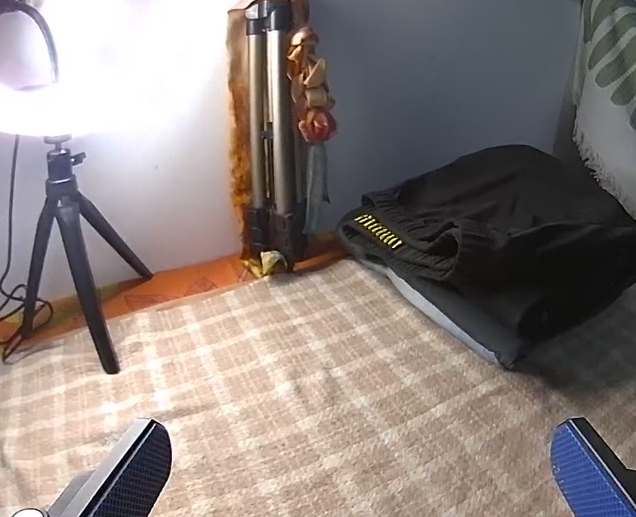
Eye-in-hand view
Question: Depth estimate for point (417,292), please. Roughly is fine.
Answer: Point (417,292) lies at roughly 41cm from the camera.

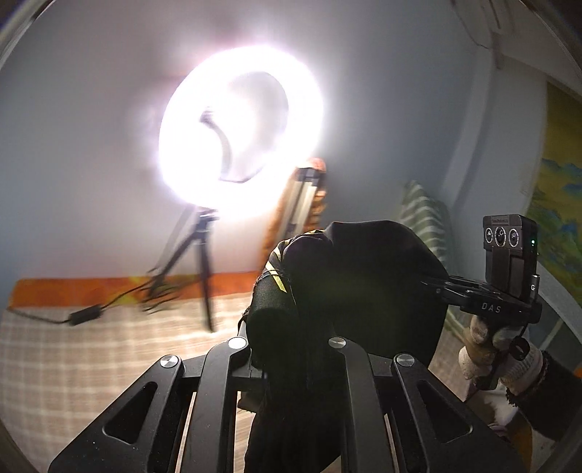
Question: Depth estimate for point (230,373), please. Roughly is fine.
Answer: Point (230,373) lies at roughly 7cm from the camera.

